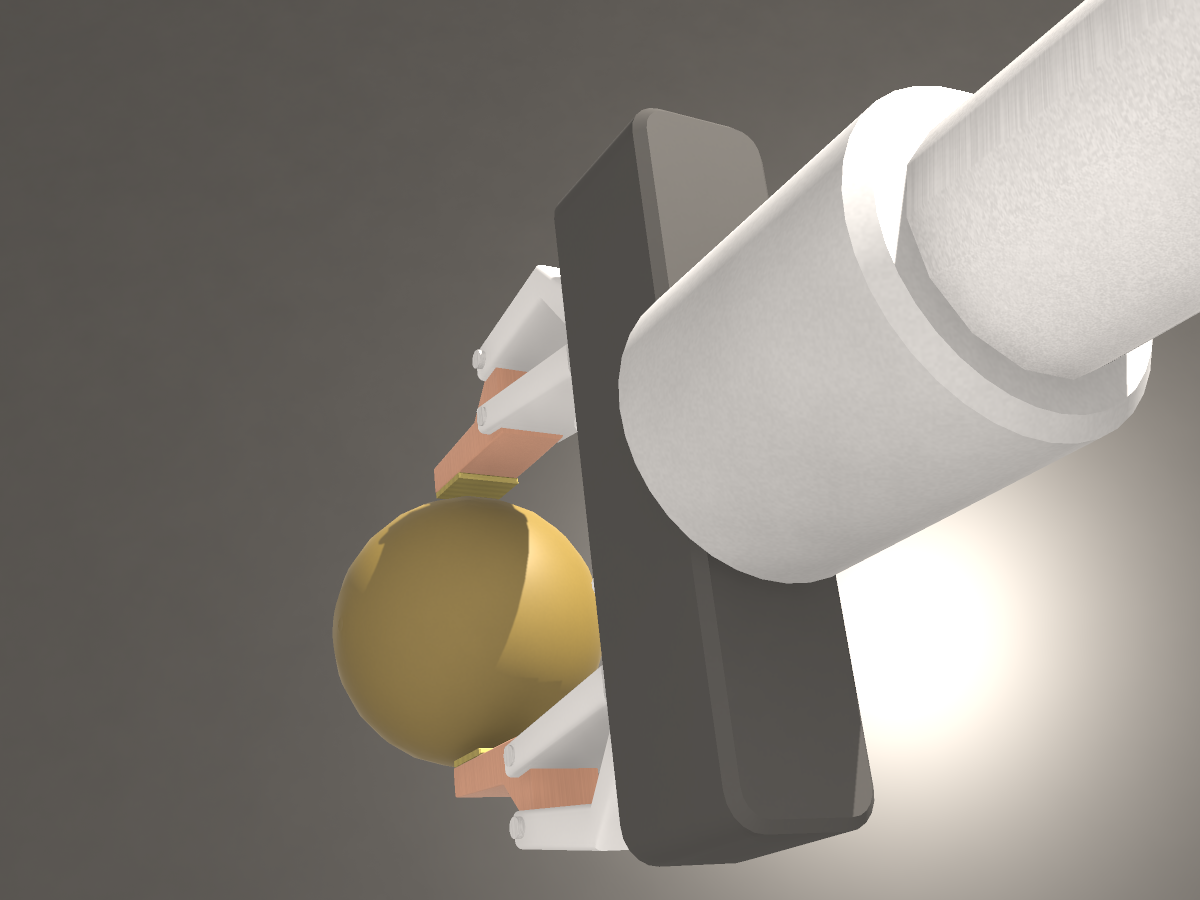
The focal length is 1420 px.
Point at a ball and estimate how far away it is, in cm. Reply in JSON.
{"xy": [463, 626], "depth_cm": 32.2}
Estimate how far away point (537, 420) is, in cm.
32.7
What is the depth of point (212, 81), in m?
1.93
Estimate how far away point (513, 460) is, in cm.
34.7
